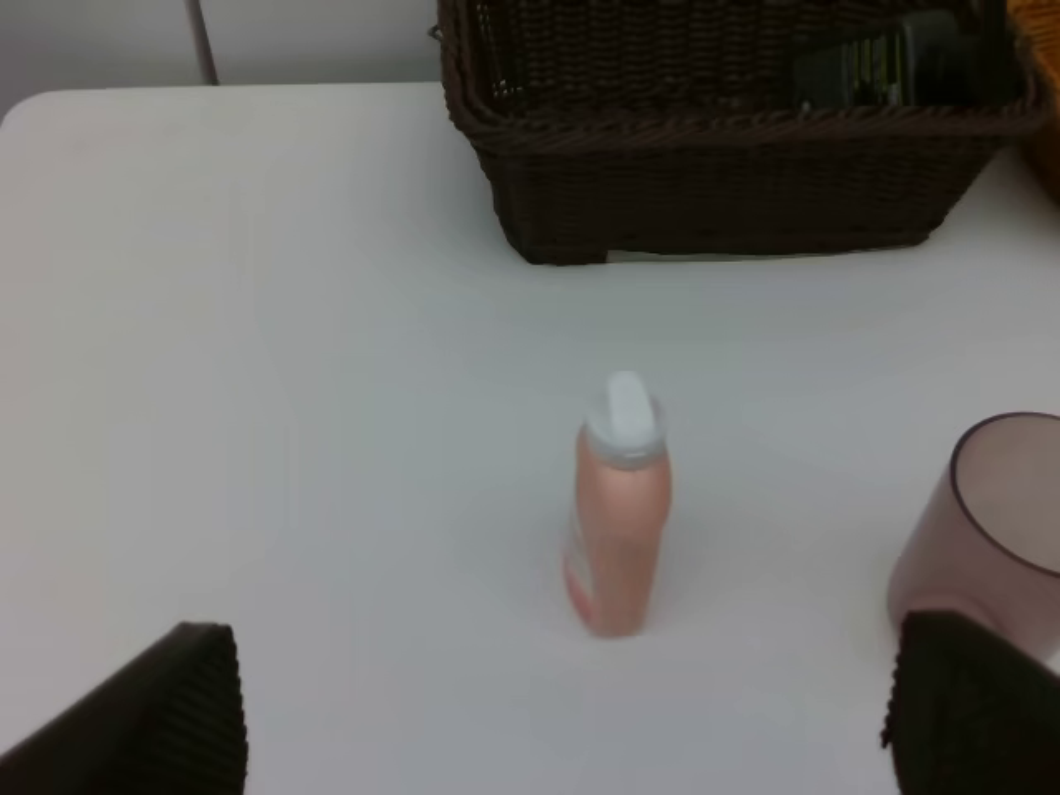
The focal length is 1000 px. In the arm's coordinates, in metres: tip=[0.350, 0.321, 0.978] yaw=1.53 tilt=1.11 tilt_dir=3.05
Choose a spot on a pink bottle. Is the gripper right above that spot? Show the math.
Pink bottle: pixel (620, 514)
Going straight down, the gripper lands: below the image
Gap right in the image ≈ 0.043 m
Gap up in the image ≈ 0.135 m
Image right, in the arm's axes = (cos(yaw), sin(yaw)) = (cos(1.53), sin(1.53)) = (0.041, 0.999)
Image up, in the arm's axes = (-sin(yaw), cos(yaw)) = (-0.999, 0.041)
Move = gap right × image right + gap up × image up = 0.043 × (0.041, 0.999) + 0.135 × (-0.999, 0.041) = (-0.133, 0.048) m
Goal = tip + move = (0.350, 0.321) + (-0.133, 0.048) = (0.217, 0.369) m
Length of the move = √((-0.133)² + 0.048²) = 0.141 m
Lined up (within 0.02 m)? 0.141 ≥ 0.02, so no
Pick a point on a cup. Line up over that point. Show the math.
Cup: pixel (996, 514)
Going straight down, the gripper lands: below the image
Gap right in the image ≈ 0.187 m
Gap up in the image ≈ 0.154 m
Image right, in the arm's axes = (cos(yaw), sin(yaw)) = (cos(1.53), sin(1.53)) = (0.041, 0.999)
Image up, in the arm's axes = (-sin(yaw), cos(yaw)) = (-0.999, 0.041)
Move = gap right × image right + gap up × image up = 0.187 × (0.041, 0.999) + 0.154 × (-0.999, 0.041) = (-0.146, 0.193) m
Goal = tip + move = (0.350, 0.321) + (-0.146, 0.193) = (0.204, 0.514) m
Length of the move = √((-0.146)² + 0.193²) = 0.242 m
Lined up already (within 0.02 m)? 0.242 ≥ 0.02, so no
